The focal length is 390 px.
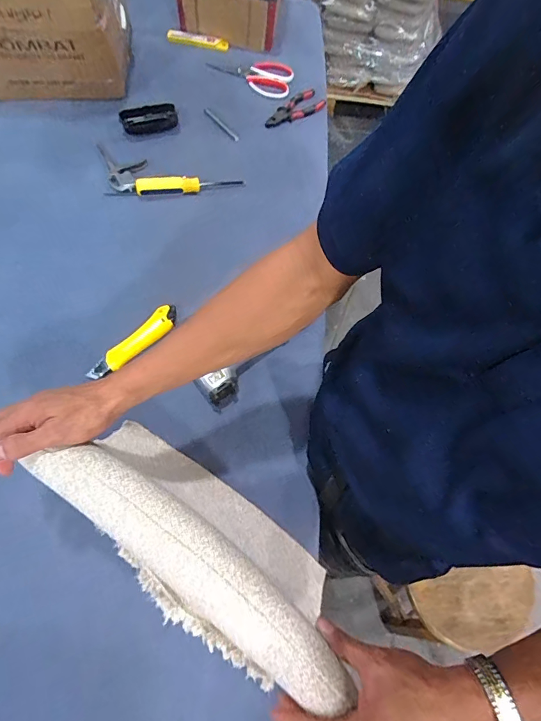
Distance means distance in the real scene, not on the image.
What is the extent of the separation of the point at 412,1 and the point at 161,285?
159.5 cm

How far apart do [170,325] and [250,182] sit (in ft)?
1.12

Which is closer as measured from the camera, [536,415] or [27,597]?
[536,415]

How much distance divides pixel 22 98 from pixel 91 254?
1.425 ft

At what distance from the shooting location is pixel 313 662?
0.33m

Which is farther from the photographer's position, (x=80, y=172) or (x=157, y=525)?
(x=80, y=172)

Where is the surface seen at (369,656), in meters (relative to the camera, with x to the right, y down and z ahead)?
(0.085, 0.256, 0.339)

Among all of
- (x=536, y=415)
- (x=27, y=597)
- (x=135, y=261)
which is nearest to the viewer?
(x=536, y=415)

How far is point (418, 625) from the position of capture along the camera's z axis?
101.4cm

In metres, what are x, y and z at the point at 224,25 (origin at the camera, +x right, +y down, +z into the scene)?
(-0.099, -0.716, 0.837)

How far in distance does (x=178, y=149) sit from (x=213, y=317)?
1.798 feet

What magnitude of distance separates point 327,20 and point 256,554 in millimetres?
1846

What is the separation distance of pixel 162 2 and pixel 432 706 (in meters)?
1.41

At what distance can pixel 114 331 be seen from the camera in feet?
2.18

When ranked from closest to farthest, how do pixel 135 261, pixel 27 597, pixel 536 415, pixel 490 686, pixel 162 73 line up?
pixel 536 415, pixel 490 686, pixel 27 597, pixel 135 261, pixel 162 73

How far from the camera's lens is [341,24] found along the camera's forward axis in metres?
1.53

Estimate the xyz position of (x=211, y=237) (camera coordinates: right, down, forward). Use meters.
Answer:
(-0.110, -0.229, 0.730)

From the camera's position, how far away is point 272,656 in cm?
32.6

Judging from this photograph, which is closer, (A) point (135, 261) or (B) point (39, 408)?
(B) point (39, 408)

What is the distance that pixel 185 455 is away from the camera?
57.6cm

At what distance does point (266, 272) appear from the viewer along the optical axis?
384 mm

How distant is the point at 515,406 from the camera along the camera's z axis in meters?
0.23

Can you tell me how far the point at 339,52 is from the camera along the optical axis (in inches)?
63.17
